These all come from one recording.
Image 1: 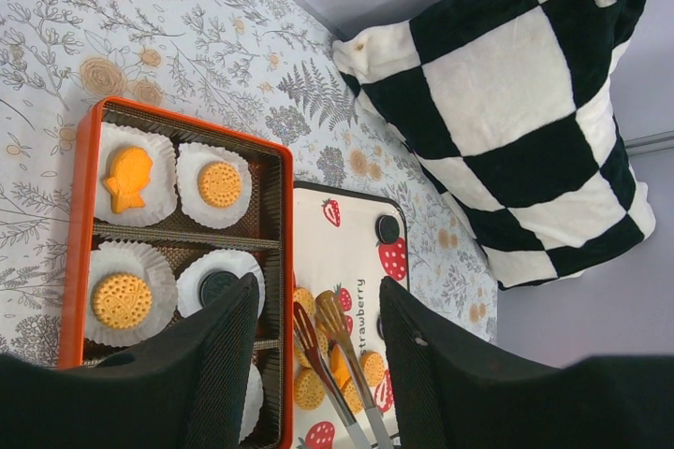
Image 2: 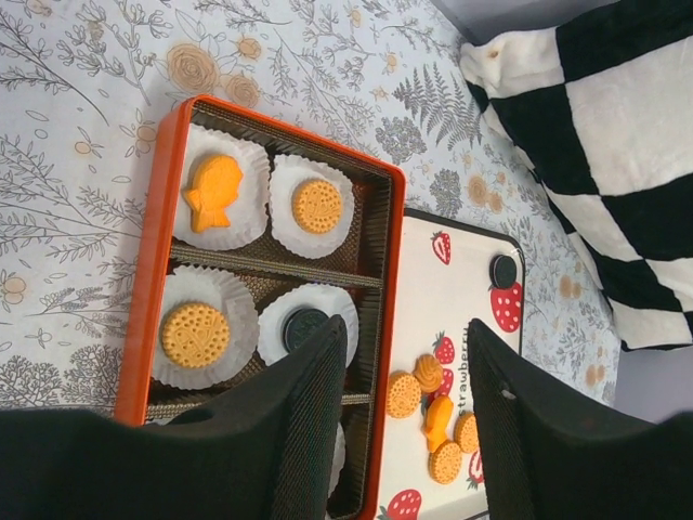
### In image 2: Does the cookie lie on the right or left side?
left

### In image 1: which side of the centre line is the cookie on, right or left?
left

